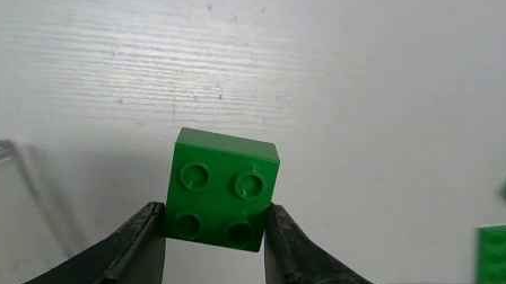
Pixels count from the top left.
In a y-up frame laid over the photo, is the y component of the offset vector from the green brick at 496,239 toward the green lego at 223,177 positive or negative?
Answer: positive
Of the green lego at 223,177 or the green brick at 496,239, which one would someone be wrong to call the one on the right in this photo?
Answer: the green lego
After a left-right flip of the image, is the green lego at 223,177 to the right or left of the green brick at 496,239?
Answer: right
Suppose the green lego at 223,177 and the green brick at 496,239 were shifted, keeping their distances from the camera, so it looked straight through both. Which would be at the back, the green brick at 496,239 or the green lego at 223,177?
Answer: the green brick
